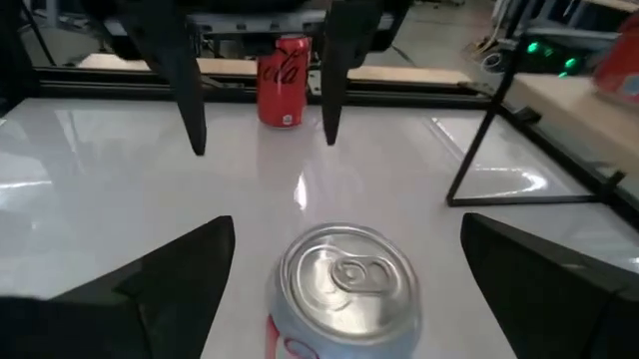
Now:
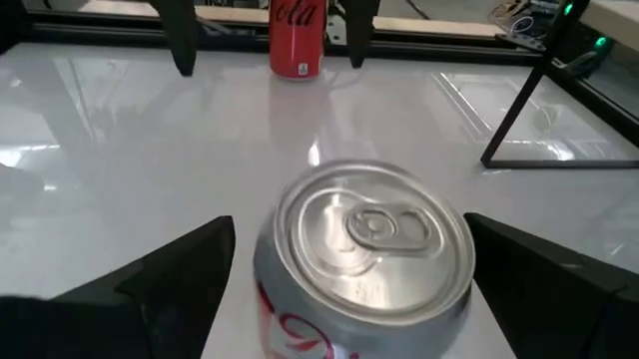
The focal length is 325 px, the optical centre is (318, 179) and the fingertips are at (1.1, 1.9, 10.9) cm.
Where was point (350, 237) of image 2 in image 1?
[333, 282]
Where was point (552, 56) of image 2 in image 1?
[500, 103]
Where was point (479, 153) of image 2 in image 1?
[446, 190]
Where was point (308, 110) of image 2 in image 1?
[293, 154]
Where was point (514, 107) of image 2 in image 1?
[470, 152]
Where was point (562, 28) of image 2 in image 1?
[505, 82]
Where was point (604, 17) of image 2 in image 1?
[526, 92]
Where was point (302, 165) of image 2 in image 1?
[288, 201]
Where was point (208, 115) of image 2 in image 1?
[200, 158]
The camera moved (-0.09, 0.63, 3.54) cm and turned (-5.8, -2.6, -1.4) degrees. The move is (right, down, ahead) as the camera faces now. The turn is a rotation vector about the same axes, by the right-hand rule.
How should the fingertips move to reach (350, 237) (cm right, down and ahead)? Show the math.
In image 1: (333, 282)
Lens distortion: too large to triangulate
Depth by eye ≈ 8.6 cm
Right of the camera = (x - centre x) * depth / focal length = (350 - 318) * 8.6 / 325 = 0.8 cm
Down from the camera = (y - centre y) * depth / focal length = (237 - 179) * 8.6 / 325 = 1.5 cm
Offset = (right, down, depth) - fingertips = (0.8, 1.5, 8.6) - (1.1, 1.9, 10.9) = (-0.3, -0.4, -2.3) cm
Between the fingers? maybe
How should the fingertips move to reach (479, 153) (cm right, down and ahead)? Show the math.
In image 1: (446, 190)
Lens distortion: small, but the shift is too small to rely on once the turn is undone
Depth by eye ≈ 32.3 cm
Right of the camera ≈ 16.1 cm
Down from the camera ≈ -2.7 cm
Offset = (right, down, depth) - fingertips = (16.1, -2.7, 32.3) - (1.1, 1.9, 10.9) = (15.0, -4.6, 21.4) cm
Between the fingers? no
